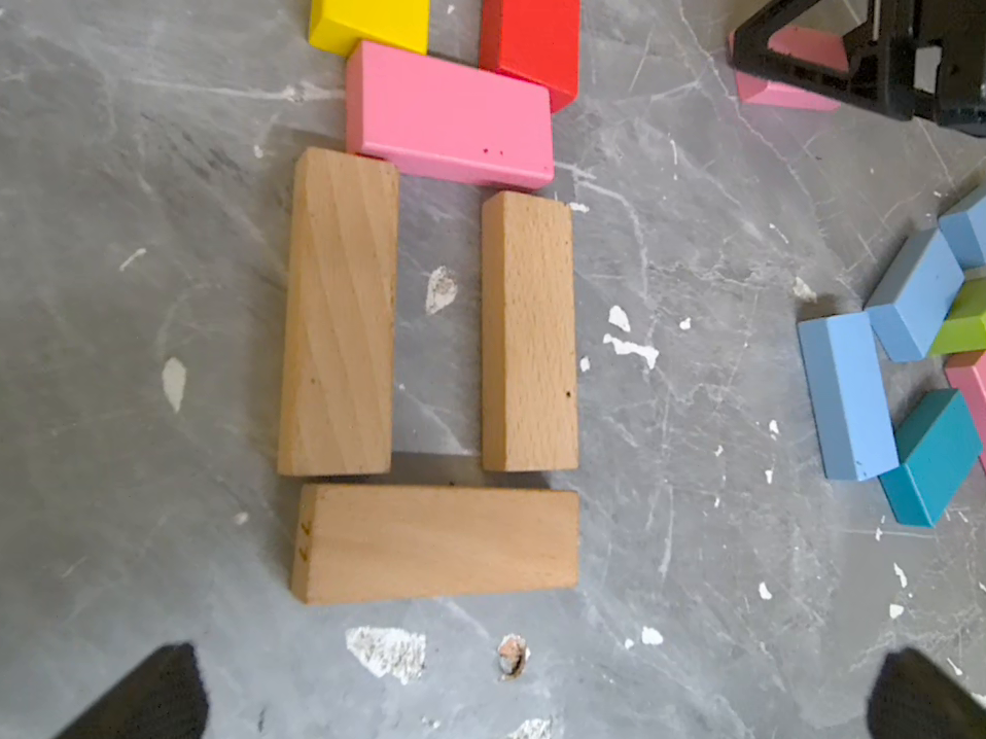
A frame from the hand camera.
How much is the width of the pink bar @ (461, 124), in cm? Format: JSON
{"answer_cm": 3.1}
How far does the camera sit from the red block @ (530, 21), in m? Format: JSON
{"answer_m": 0.215}
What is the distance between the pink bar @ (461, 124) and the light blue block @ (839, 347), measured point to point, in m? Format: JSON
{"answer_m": 0.172}
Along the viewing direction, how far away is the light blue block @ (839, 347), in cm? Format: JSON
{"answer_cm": 27.0}
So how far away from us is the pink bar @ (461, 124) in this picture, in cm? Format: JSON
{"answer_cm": 19.4}
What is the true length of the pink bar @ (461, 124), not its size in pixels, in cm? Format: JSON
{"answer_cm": 6.1}
